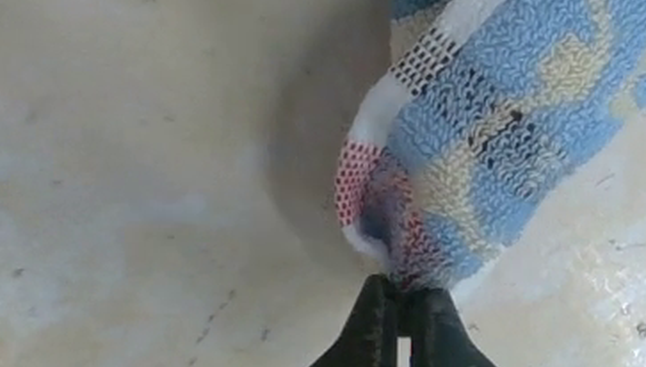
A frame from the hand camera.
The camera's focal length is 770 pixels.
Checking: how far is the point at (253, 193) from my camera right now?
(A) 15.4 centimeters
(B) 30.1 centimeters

(A)

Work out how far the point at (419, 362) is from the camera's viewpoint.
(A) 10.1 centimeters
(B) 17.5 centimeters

(A)

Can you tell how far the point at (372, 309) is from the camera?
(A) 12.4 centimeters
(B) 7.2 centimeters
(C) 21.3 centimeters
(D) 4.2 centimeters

(A)

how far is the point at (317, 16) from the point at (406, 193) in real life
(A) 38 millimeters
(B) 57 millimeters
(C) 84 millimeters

(A)

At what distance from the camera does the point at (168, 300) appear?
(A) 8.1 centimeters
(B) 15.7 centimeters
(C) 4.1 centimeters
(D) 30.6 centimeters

(B)

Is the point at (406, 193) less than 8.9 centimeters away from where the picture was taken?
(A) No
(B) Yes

(A)

